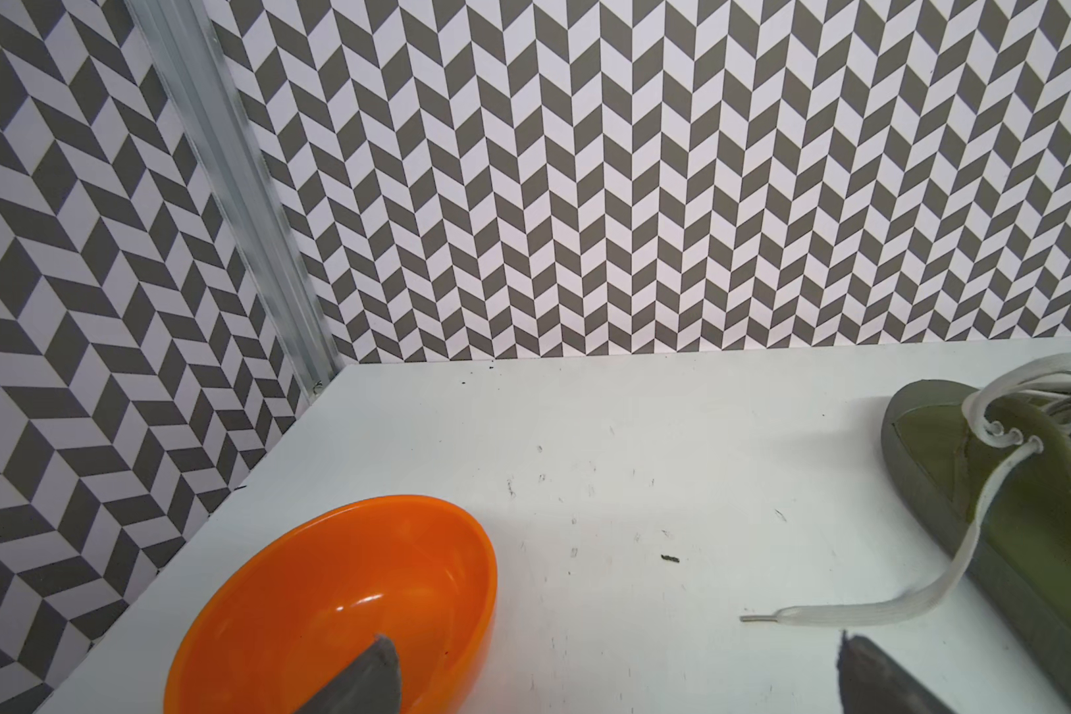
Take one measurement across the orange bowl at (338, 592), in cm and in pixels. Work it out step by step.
Actual size ≈ 11.3 cm
Opposite edges: (186, 631), (491, 628)
Size in pixels = √((491 - 186)² + (631 - 628)²) = 305 px
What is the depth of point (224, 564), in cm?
25.9
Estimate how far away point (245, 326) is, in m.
0.412
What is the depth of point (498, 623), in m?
0.223
